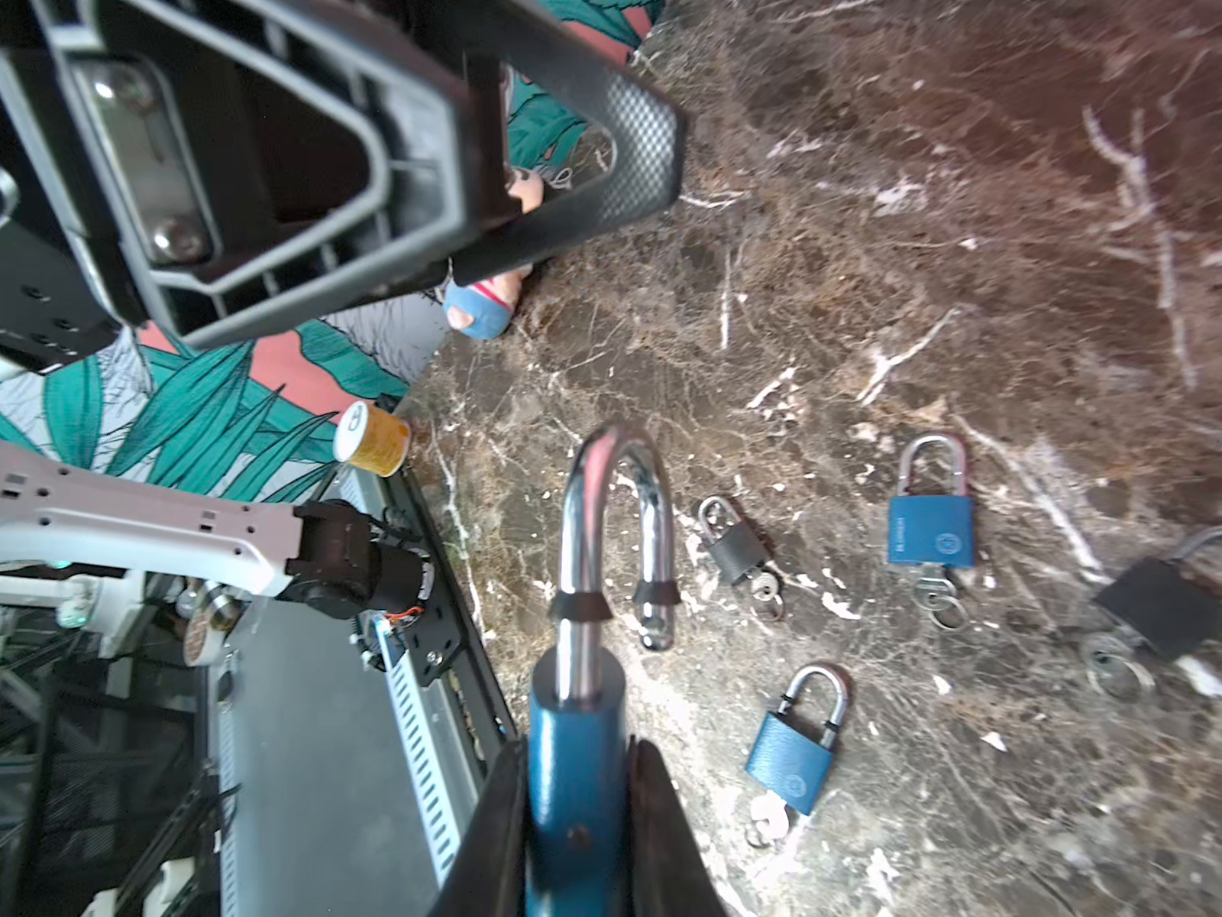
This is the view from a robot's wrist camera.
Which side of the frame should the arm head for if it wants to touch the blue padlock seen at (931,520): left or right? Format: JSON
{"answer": "right"}
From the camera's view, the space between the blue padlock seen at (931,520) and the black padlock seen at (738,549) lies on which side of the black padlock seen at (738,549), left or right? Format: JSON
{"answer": "right"}
